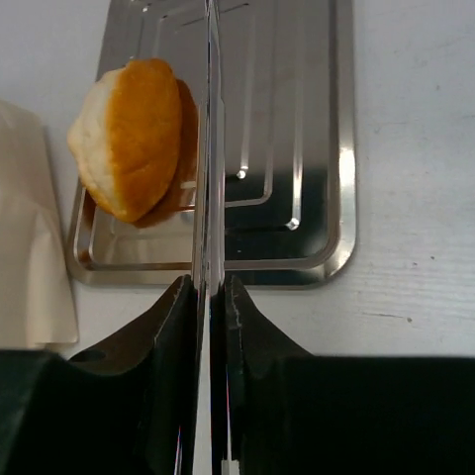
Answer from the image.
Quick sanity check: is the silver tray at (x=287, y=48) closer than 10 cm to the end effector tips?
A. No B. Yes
A.

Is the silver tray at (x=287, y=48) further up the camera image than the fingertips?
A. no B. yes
B.

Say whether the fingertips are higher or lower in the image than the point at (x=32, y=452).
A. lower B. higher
B.

